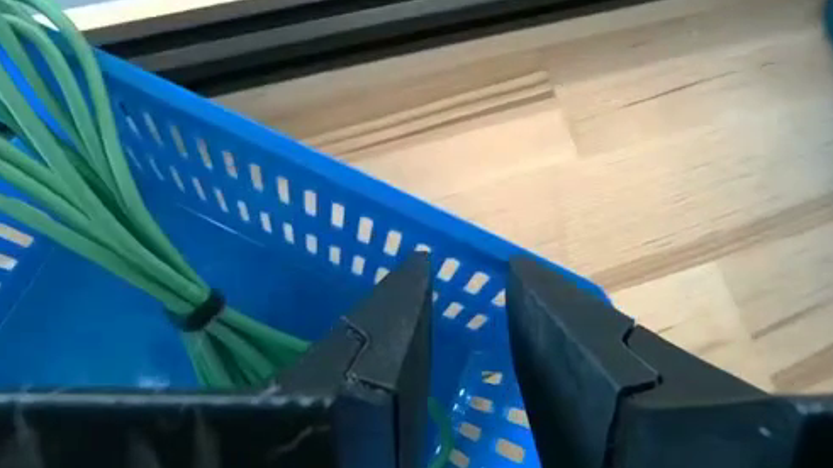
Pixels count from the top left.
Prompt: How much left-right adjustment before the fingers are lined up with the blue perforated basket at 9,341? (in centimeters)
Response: 12.7 centimeters to the left.

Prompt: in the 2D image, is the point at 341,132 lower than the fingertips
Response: No.

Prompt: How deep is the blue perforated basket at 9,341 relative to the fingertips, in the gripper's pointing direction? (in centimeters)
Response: Approx. 3.4 centimeters.

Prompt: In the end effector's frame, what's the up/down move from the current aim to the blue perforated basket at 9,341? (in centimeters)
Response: 3.8 centimeters down.

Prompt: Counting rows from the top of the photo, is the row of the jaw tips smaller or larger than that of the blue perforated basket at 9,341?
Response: Smaller.

